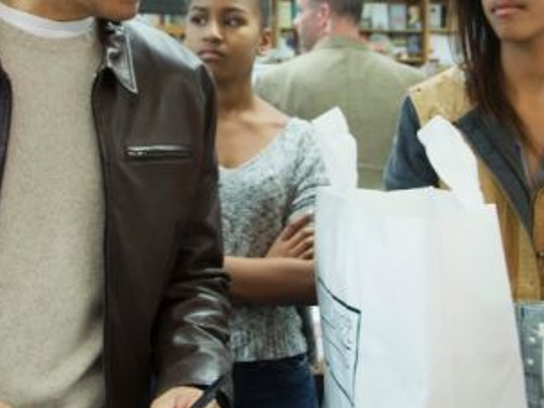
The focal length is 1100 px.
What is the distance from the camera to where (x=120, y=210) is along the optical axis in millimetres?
1533

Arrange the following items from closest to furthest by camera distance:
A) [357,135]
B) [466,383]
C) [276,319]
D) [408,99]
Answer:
[466,383]
[408,99]
[276,319]
[357,135]

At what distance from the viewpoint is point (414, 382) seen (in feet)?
3.57

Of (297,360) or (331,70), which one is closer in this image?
(297,360)

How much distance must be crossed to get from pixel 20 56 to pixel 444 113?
0.71 m

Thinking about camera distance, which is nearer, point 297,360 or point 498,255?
point 498,255

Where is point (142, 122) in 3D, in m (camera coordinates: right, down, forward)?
(-0.19, -0.12, 1.58)

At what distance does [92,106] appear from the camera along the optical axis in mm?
1568

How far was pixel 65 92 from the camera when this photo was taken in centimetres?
158

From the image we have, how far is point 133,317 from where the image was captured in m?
1.56

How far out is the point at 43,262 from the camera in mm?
1525

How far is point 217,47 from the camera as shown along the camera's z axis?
2.53m

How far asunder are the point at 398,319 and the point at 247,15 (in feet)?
5.16

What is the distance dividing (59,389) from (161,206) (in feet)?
0.96

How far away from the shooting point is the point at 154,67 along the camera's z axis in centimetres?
165

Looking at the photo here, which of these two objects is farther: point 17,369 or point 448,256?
point 17,369

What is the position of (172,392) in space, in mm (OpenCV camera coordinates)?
(-126, 238, 1394)

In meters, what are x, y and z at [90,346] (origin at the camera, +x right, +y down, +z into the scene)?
(-0.26, 0.20, 1.56)

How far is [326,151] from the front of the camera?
2363mm

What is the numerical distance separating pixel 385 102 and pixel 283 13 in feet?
33.0

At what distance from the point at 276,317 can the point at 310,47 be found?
8.12 ft

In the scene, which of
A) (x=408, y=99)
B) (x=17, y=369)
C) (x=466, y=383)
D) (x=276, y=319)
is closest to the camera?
(x=466, y=383)

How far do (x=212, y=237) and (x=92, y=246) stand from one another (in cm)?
20
